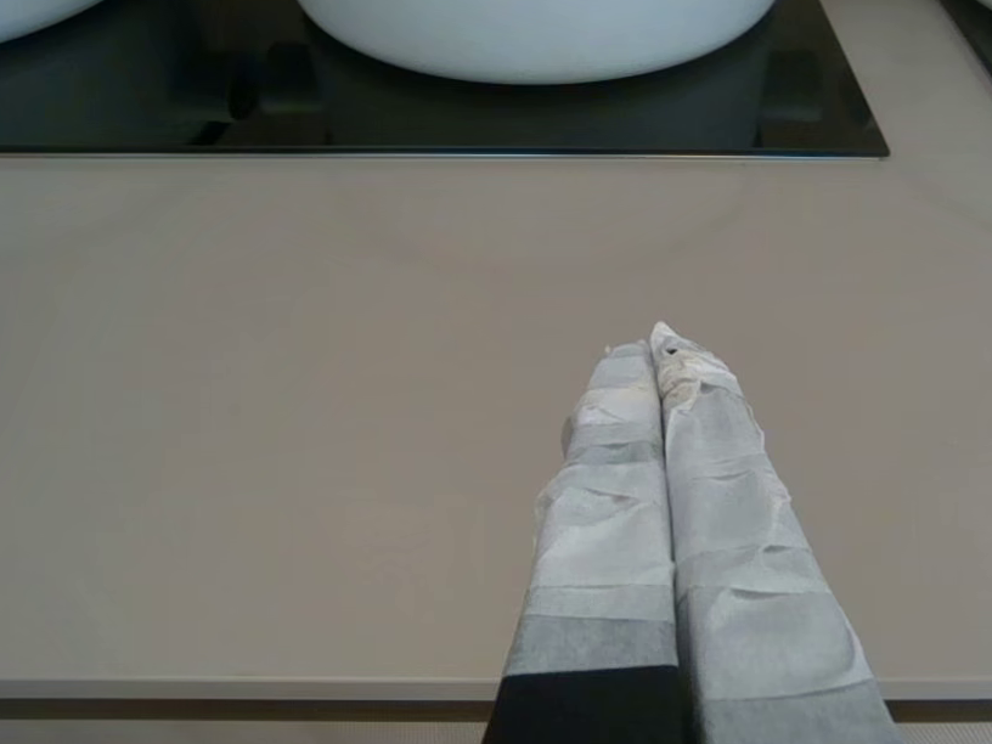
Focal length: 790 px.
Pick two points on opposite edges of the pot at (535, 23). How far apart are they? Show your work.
Actual size ≈ 25.6 cm
Edges: (317, 23), (755, 23)
Size in pixels = 755 - 317 = 438 px
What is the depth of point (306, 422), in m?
0.293
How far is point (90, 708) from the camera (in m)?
0.229
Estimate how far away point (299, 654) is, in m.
0.238
